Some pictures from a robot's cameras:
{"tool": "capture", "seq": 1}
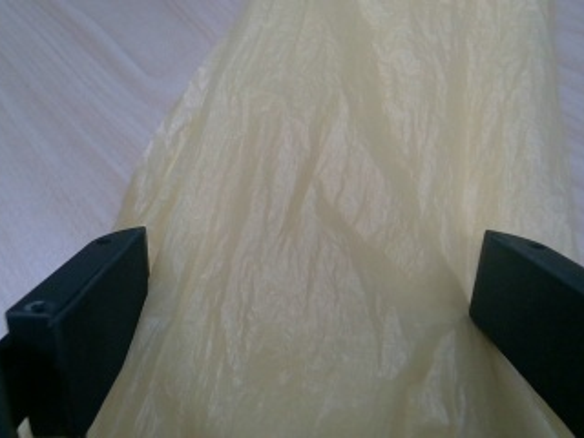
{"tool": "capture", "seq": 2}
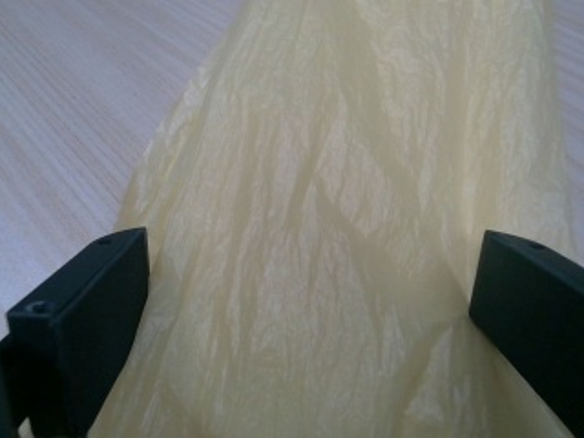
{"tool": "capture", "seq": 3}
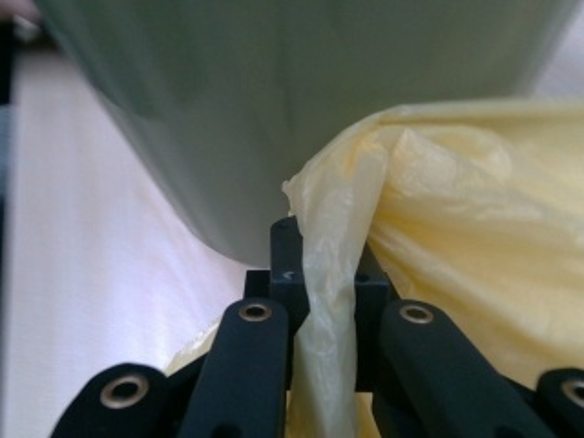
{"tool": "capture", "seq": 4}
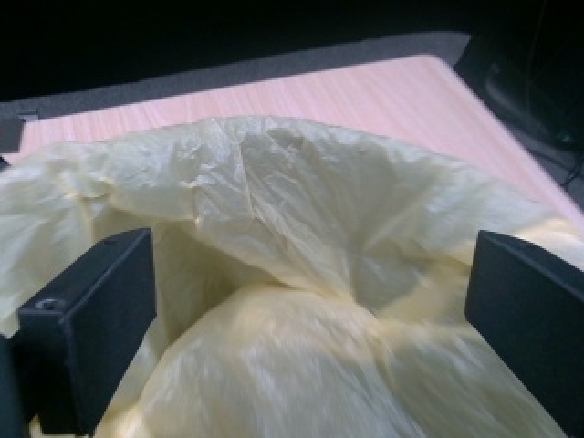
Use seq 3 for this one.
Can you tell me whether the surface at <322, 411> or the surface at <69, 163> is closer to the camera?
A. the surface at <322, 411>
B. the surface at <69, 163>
A.

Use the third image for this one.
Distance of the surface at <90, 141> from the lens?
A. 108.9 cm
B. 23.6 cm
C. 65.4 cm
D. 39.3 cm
B.

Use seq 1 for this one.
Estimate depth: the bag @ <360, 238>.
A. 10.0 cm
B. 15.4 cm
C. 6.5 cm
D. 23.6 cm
A.

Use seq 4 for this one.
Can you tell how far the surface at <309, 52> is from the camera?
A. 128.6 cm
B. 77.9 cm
A.

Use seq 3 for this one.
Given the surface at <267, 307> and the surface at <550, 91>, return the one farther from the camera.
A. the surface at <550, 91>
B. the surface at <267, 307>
A.

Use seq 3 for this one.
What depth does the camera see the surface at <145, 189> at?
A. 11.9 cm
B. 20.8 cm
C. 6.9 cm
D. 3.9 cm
B.

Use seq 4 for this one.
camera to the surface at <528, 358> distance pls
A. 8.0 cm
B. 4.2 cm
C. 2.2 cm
A.

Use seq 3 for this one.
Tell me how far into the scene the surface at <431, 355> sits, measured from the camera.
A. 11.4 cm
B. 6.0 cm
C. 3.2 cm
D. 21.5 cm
B.

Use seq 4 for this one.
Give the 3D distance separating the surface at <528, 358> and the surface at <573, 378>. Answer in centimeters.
1.0 cm

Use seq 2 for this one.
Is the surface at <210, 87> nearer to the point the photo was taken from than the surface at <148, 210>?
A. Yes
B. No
B.

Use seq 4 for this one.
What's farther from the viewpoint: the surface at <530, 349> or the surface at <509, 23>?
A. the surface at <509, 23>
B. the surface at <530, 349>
A.

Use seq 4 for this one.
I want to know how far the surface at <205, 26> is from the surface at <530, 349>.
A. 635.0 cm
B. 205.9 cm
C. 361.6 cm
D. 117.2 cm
D.

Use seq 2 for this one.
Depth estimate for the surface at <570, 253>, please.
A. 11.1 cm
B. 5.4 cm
A.

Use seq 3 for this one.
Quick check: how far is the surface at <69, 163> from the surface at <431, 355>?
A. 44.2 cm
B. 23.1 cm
B.

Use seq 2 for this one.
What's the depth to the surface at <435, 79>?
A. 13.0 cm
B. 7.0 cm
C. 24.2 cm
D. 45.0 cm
A.

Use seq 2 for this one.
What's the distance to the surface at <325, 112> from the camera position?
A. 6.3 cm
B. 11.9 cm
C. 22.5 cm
B.

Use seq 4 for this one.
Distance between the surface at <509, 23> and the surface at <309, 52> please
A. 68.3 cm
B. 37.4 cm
A.

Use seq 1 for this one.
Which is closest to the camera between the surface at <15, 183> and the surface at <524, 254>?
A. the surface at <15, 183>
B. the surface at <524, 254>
B.

